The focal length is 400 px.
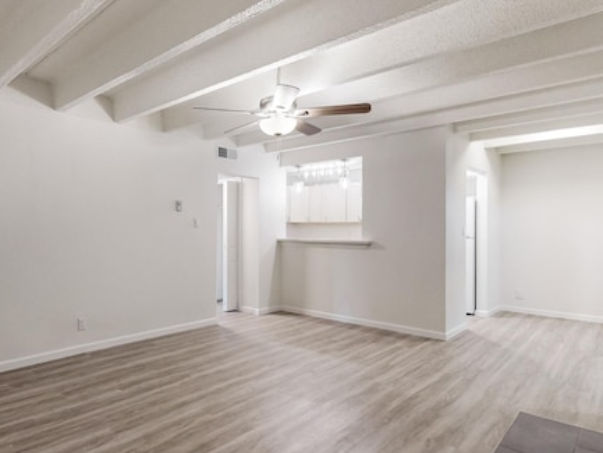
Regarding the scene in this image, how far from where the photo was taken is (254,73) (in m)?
2.84

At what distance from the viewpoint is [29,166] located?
3872 mm

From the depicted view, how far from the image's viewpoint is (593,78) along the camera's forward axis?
3205 mm

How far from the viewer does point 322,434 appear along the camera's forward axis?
8.47 feet

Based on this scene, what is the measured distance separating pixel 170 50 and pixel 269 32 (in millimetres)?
646

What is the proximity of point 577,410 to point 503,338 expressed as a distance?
194 centimetres

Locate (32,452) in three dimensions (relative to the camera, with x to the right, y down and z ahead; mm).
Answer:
(-1567, 1316, 2359)

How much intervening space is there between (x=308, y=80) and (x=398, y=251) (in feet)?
8.63

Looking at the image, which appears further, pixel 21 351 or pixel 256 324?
pixel 256 324

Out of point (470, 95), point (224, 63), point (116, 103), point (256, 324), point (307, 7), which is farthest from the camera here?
point (256, 324)

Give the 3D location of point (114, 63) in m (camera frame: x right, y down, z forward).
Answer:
(-1.40, -1.22, 3.04)

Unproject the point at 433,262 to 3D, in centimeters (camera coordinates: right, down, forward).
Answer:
(157, 43, 480)

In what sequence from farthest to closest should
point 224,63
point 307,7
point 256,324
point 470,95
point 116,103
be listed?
1. point 256,324
2. point 116,103
3. point 470,95
4. point 224,63
5. point 307,7

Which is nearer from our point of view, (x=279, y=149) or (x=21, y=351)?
(x=21, y=351)

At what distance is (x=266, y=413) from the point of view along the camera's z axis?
286cm

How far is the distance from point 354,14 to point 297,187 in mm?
4728

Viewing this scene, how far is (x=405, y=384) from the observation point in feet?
11.2

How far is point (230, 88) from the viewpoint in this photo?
4.02 metres

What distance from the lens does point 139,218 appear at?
4679mm

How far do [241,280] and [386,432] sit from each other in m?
4.27

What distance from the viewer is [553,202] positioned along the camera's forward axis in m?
5.87

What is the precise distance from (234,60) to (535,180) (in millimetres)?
5088

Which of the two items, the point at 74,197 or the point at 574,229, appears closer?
the point at 74,197
